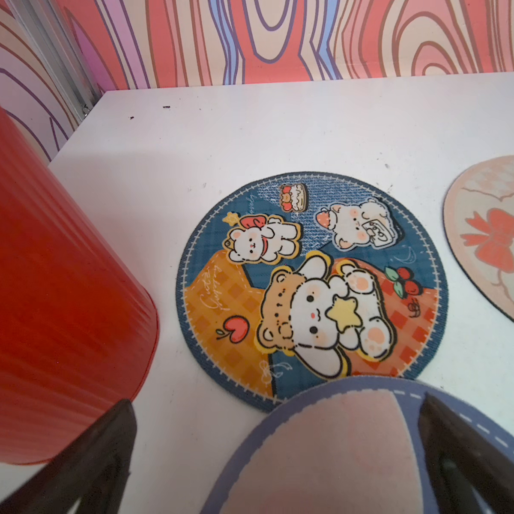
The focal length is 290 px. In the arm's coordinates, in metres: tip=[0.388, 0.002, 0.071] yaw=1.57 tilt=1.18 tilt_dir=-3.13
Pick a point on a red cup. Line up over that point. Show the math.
Red cup: pixel (11, 318)
Going straight down, the gripper lands at: (277, 447)
Offset right in the image: about -0.080 m
Offset up in the image: about 0.019 m
Image right, in the arm's axes = (cos(yaw), sin(yaw)) = (cos(1.57), sin(1.57)) = (0.001, 1.000)
Image up, in the arm's axes = (-sin(yaw), cos(yaw)) = (-1.000, 0.001)
Move = offset right * image right + offset up * image up = -0.080 * (0.001, 1.000) + 0.019 * (-1.000, 0.001) = (-0.019, -0.080) m
Goal = tip + move = (0.388, 0.002) + (-0.019, -0.080) = (0.369, -0.078) m
Length of the move = sqrt((-0.019)^2 + (-0.080)^2) = 0.082 m
Lined up before the move (within 0.02 m)? 0.082 >= 0.02, so no
